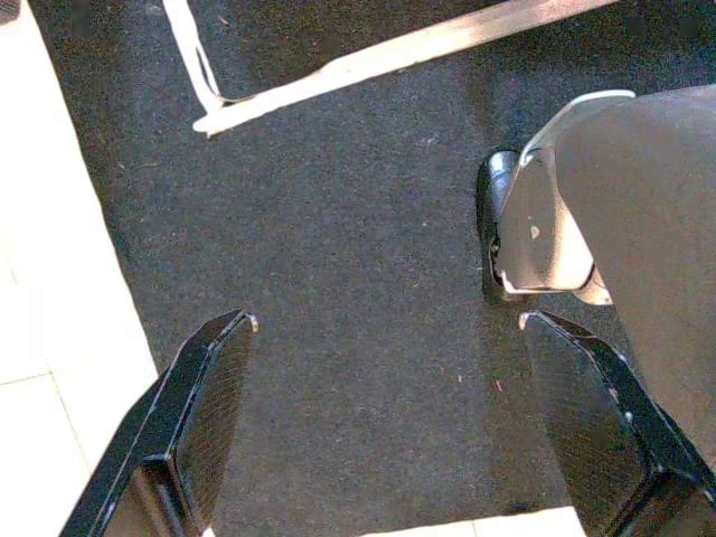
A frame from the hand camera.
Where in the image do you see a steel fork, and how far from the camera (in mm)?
I don't see any steel fork in this image.
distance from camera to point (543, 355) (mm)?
103 millimetres or so.
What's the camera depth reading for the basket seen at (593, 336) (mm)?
The camera can't see the basket from here.
